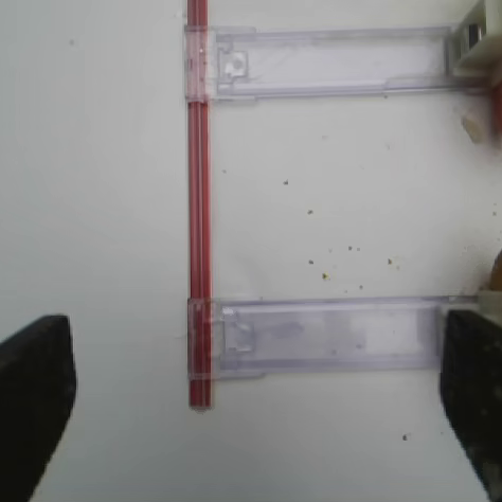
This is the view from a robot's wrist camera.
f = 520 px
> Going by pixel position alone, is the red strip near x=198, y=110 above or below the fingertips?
above
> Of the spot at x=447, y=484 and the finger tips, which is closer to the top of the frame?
the finger tips
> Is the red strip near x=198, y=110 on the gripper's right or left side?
left
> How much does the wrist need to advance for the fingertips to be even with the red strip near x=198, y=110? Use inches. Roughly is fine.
7 inches
